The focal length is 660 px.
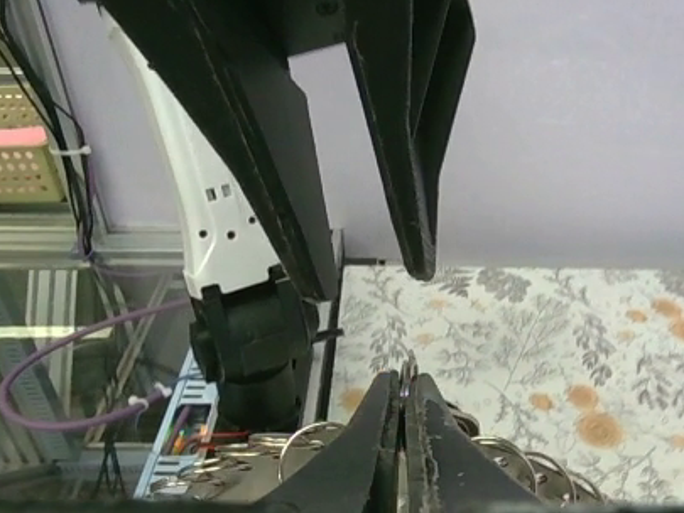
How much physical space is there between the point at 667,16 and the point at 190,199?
0.508 metres

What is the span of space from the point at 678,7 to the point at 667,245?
282 mm

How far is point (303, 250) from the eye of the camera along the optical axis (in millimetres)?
176

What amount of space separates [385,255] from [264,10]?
64.3cm

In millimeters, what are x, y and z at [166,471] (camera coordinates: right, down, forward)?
(-137, 170, 523)

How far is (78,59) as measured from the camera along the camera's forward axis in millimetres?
722

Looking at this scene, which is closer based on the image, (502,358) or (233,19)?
(233,19)

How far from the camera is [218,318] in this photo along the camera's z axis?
0.460 metres

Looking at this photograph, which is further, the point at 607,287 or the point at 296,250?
the point at 607,287

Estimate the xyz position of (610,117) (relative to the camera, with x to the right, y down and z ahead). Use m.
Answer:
(0.292, -0.152, 0.703)

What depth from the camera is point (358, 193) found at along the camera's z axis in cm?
78.1

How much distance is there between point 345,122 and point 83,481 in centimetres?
43.7

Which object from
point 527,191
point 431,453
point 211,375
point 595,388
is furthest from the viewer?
point 527,191

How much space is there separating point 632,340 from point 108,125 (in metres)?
0.600

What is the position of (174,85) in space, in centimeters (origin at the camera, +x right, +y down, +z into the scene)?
(-3.8, -3.9, 15.8)

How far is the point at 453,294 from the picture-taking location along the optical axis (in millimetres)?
701

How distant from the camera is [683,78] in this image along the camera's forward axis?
0.673 meters

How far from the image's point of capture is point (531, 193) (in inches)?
29.98

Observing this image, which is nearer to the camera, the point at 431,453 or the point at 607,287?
the point at 431,453

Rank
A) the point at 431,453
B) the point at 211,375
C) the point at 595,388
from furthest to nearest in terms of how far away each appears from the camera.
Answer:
the point at 595,388 > the point at 211,375 > the point at 431,453

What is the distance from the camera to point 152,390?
604mm

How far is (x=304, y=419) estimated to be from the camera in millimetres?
561

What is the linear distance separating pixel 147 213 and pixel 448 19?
26.90 inches
